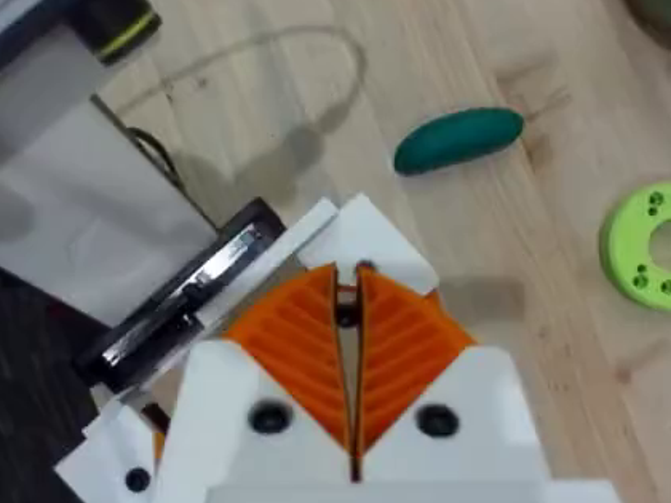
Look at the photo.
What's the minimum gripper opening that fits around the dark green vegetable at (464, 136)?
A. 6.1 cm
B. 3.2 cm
B
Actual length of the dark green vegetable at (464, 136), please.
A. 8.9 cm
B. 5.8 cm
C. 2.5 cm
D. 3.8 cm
A
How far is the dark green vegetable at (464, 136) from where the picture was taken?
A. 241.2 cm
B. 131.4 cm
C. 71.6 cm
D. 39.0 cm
D
